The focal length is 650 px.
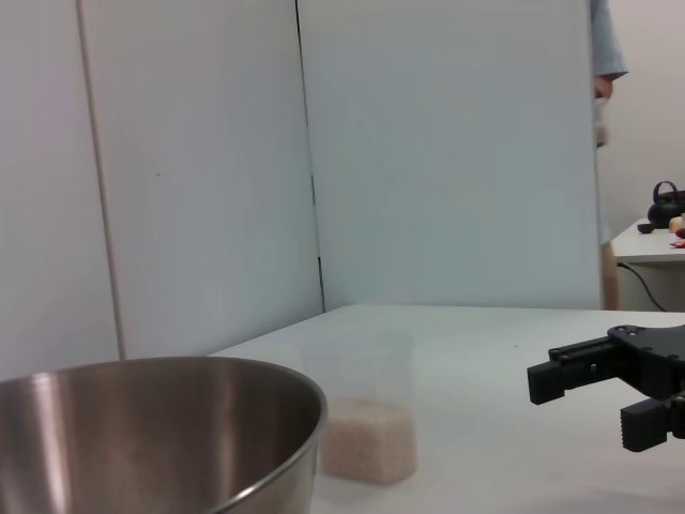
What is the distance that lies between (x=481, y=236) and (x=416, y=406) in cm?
38.3

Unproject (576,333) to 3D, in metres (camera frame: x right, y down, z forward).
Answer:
(0.250, 0.077, 0.682)

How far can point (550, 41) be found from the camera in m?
0.756

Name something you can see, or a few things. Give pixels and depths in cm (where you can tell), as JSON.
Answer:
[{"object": "dark kettle", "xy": [666, 205], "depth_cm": 178.5}, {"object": "cup", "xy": [364, 411], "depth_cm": 36.8}, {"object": "bowl", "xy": [151, 439], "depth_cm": 32.3}, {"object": "rice", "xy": [366, 441], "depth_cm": 37.1}, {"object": "person", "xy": [605, 64]}]

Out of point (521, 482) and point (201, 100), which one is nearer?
point (521, 482)

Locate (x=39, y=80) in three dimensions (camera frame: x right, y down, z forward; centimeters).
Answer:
(-26.6, -16.1, 59.3)

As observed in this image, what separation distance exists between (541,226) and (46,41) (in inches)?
22.53

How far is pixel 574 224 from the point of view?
0.777 m

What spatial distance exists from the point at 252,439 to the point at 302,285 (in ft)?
2.034

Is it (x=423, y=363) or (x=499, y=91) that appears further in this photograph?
(x=499, y=91)

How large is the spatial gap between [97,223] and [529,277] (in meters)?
0.509

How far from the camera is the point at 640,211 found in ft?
6.567

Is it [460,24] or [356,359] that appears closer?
[356,359]

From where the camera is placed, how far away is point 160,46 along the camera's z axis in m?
0.711

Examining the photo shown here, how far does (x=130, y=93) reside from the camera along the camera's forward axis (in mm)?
677

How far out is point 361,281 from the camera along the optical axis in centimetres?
95.2

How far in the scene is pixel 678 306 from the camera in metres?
1.491

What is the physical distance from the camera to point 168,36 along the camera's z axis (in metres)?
0.721
